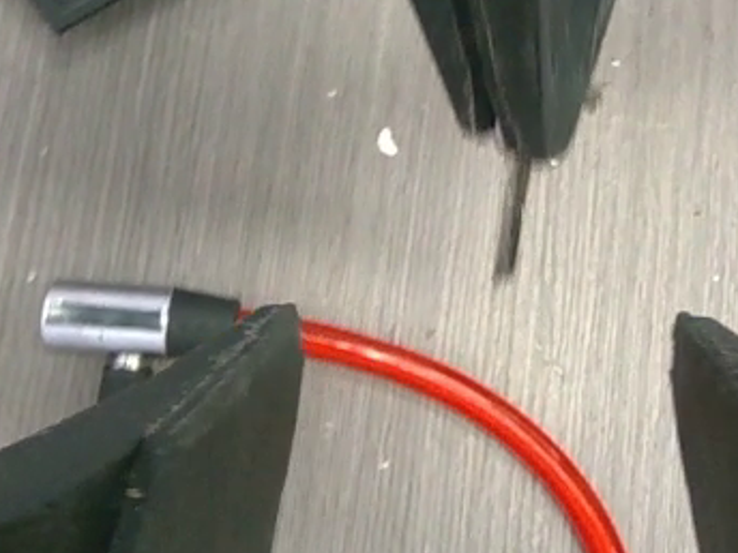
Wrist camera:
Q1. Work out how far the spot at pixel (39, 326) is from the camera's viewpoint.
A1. roughly 33 centimeters

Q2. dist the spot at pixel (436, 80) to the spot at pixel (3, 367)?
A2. roughly 18 centimeters

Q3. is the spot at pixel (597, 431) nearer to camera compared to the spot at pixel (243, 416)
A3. no

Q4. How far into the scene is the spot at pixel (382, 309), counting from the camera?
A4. roughly 34 centimeters

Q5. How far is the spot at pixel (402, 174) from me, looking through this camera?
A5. roughly 35 centimeters

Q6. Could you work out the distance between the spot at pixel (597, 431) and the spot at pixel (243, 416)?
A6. roughly 24 centimeters

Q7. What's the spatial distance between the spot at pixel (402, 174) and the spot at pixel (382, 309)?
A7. roughly 5 centimeters

